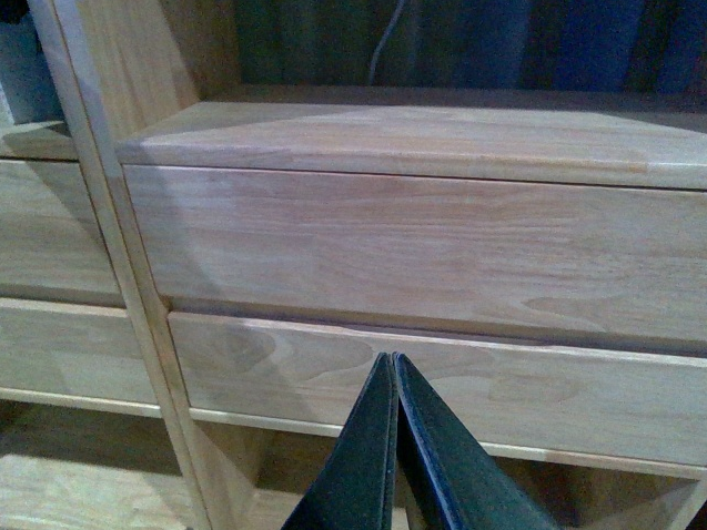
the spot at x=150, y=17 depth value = 399 millimetres
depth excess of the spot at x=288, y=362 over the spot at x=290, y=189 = 109 millimetres
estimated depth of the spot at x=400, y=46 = 648 millimetres
